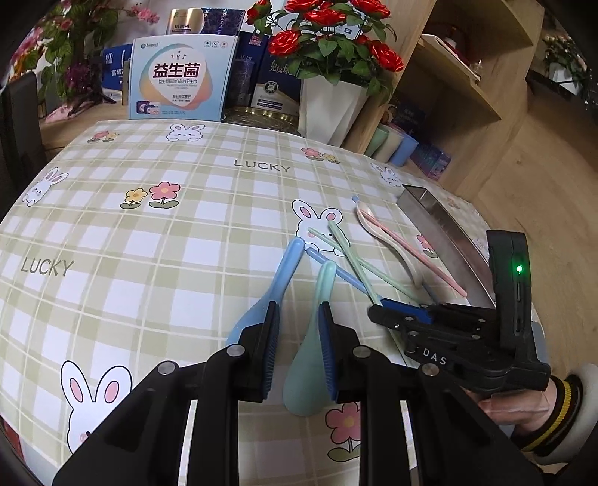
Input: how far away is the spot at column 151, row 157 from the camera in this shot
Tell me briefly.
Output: The estimated depth of the spot at column 151, row 157 from the camera is 289 millimetres.
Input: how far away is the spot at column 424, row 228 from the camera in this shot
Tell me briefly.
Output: The estimated depth of the spot at column 424, row 228 from the camera is 358 millimetres.
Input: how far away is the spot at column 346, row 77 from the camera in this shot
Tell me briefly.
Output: The estimated depth of the spot at column 346, row 77 from the camera is 378 millimetres.
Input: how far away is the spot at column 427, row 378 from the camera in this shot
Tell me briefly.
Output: The estimated depth of the spot at column 427, row 378 from the camera is 60 millimetres.
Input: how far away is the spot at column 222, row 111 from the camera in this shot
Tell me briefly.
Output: The estimated depth of the spot at column 222, row 111 from the camera is 489 millimetres.
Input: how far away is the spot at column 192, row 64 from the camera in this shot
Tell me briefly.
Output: The estimated depth of the spot at column 192, row 64 from the camera is 367 millimetres.
